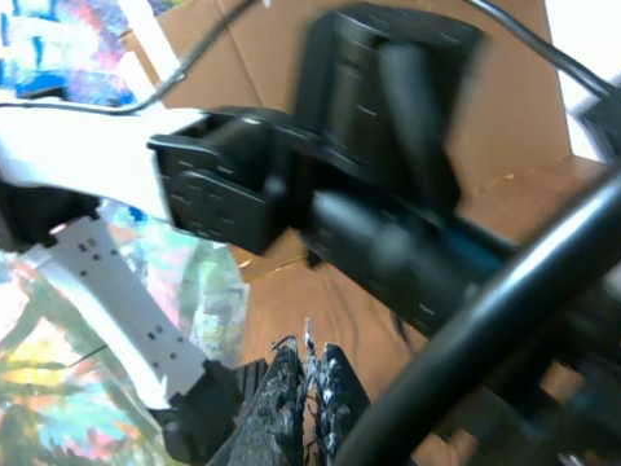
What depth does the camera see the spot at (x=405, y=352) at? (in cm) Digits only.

59.2

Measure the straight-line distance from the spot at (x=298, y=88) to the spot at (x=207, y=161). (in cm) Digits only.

5.8

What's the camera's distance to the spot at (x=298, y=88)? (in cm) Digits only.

18.6

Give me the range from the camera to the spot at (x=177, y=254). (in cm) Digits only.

100.9

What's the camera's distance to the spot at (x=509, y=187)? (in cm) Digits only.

92.6

